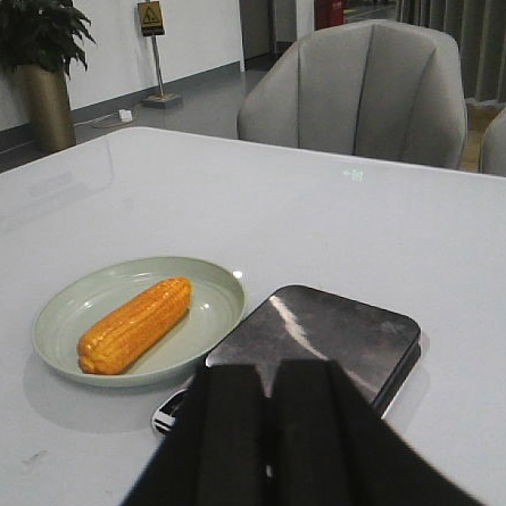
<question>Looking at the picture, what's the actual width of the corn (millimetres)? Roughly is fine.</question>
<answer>43</answer>
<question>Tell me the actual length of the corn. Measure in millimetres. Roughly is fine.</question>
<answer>130</answer>
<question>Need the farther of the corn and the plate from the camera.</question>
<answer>plate</answer>
